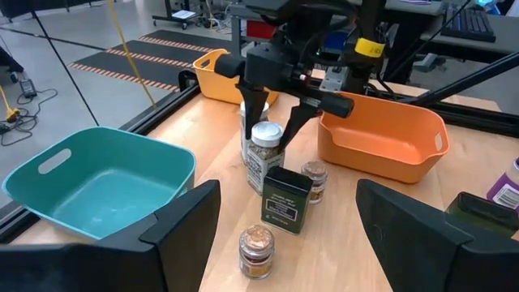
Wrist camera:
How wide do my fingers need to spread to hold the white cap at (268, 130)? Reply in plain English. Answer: 0.041 m wide.
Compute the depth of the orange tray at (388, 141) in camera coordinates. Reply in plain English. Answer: Roughly 0.526 m from the viewpoint.
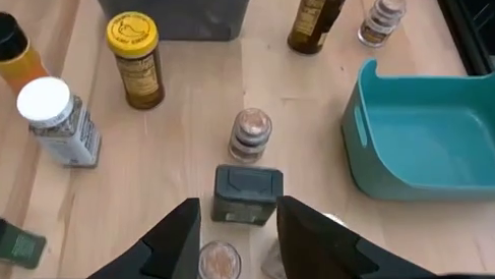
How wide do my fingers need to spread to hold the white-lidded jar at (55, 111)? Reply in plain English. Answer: 0.050 m wide.
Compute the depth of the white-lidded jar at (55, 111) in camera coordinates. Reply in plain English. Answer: Roughly 0.275 m from the viewpoint.
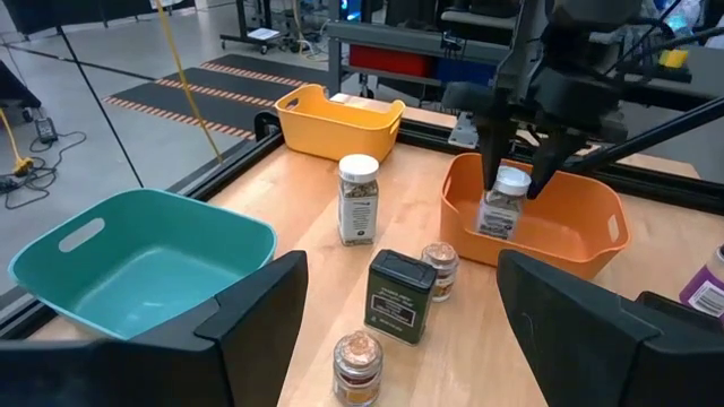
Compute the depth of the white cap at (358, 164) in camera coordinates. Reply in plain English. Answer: Roughly 0.413 m from the viewpoint.
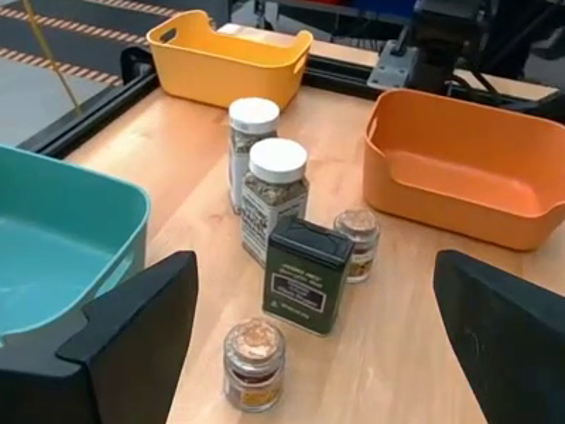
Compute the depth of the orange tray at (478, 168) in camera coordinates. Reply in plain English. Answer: Roughly 0.533 m from the viewpoint.
